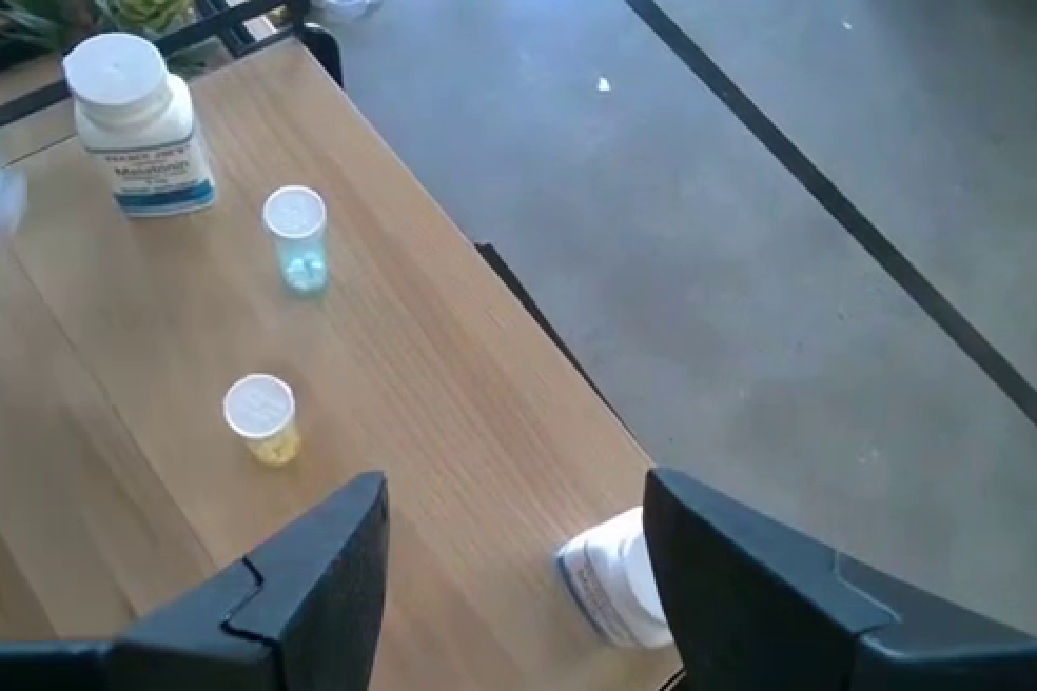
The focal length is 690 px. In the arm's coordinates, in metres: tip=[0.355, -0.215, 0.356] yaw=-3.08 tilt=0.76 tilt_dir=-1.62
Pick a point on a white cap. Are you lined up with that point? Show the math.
White cap: pixel (260, 399)
Going straight down, the gripper lands at: (433, 601)
Gap right in the picture: about -0.074 m
Gap up in the picture: about 0.071 m
Picture right, in the arm's axes = (cos(yaw), sin(yaw)) = (cos(-3.08), sin(-3.08)) = (-0.998, -0.062)
Picture up, in the arm's axes = (-sin(yaw), cos(yaw)) = (0.062, -0.998)
Move = gap right * picture right + gap up * picture up = -0.074 * (-0.998, -0.062) + 0.071 * (0.062, -0.998) = (0.078, -0.066) m
Target = tip + move = (0.355, -0.215) + (0.078, -0.066) = (0.433, -0.281) m
Distance to move = sqrt(0.078^2 + (-0.066)^2) = 0.102 m
Lined up (within 0.02 m)? 0.102 >= 0.02, so no
